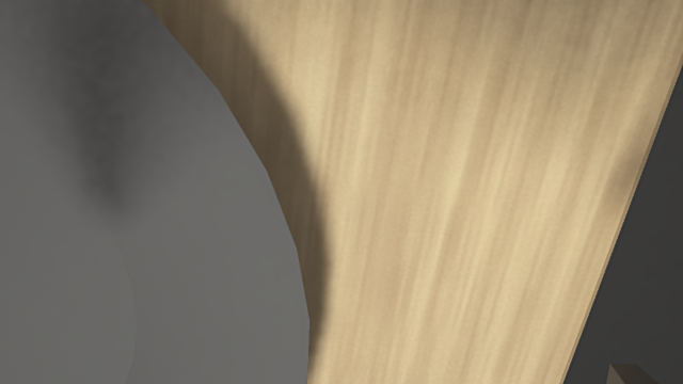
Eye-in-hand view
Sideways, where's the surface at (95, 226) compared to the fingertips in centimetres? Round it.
Maybe 5cm to the left.
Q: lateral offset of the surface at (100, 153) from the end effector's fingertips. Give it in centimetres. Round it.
It comes to 4cm to the left.
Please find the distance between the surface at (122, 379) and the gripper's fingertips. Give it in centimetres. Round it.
It's 7cm.
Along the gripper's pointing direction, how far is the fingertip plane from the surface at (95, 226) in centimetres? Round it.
Close to 4cm.
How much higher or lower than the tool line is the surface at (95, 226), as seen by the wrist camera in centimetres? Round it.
Move 1cm up.
